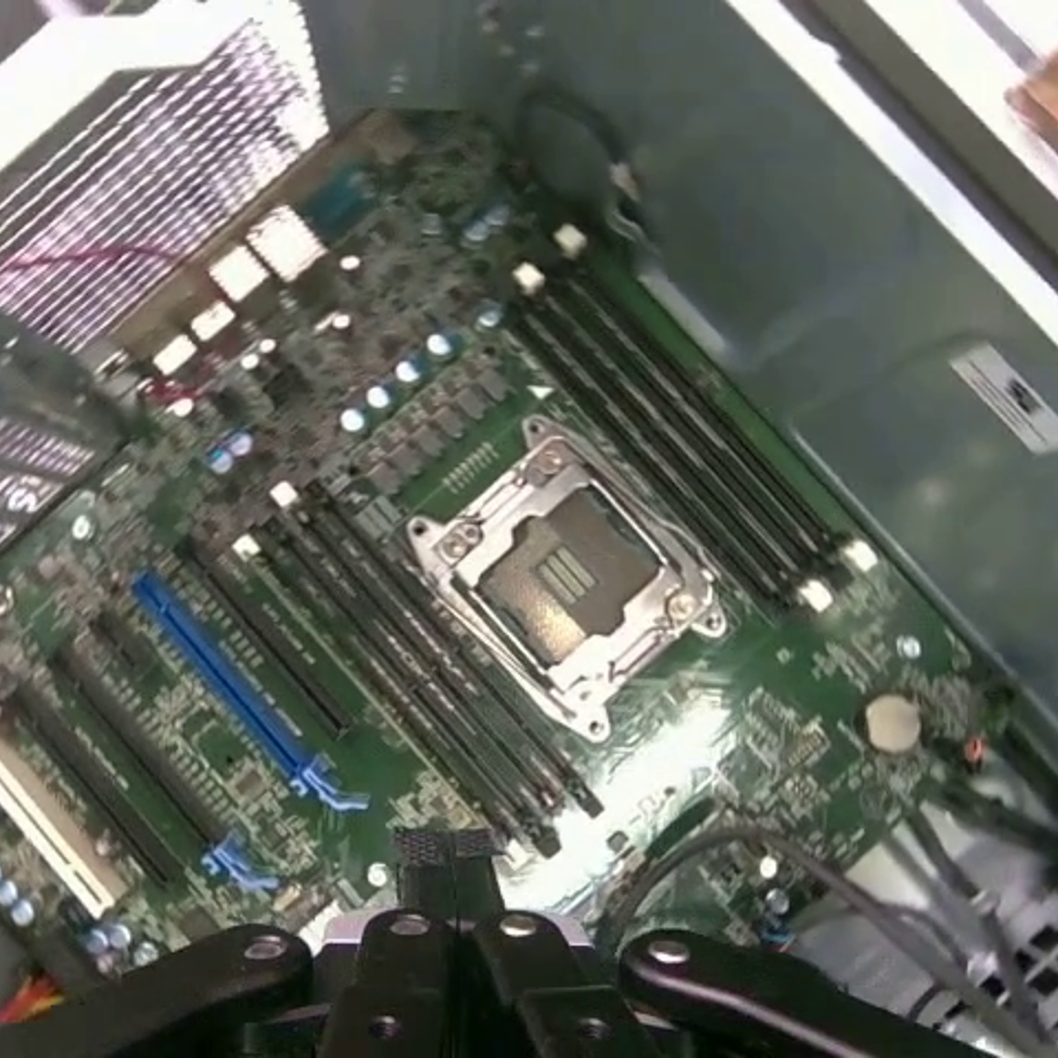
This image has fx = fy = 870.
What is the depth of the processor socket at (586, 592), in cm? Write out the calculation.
Physical size ≈ 8.3 cm
Edge pixels: (491, 487), (649, 662)
Size in pixels = sqrt((649 - 491)^2 + (662 - 487)^2) = 236 px
Depth = focal length * physical size / size in pixels = 870 * 8.3 / 236 = 30.6 cm
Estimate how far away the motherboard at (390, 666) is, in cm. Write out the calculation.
Physical size ≈ 25.5 cm
Edge pixels: (94, 370), (612, 887)
Size in pixels = sqrt((612 - 94)^2 + (887 - 370)^2) = 732 px
Depth = focal length * physical size / size in pixels = 870 * 25.5 / 732 = 30.3 cm
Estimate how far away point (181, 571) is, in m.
0.318
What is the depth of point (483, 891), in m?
0.119
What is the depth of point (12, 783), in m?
0.303
